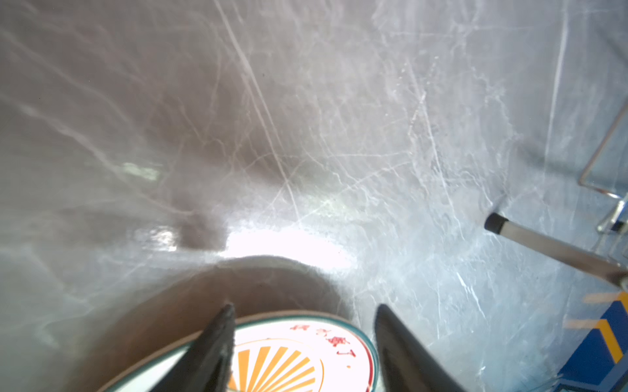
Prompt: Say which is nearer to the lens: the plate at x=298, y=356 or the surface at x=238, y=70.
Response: surface at x=238, y=70

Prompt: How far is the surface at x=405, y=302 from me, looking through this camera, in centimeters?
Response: 19.4

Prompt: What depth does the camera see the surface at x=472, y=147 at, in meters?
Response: 0.157

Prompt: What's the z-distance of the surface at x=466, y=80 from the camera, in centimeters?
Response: 13.4

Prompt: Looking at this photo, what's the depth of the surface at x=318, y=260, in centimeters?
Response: 14.1

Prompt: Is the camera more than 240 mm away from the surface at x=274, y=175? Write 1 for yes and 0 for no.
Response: 0

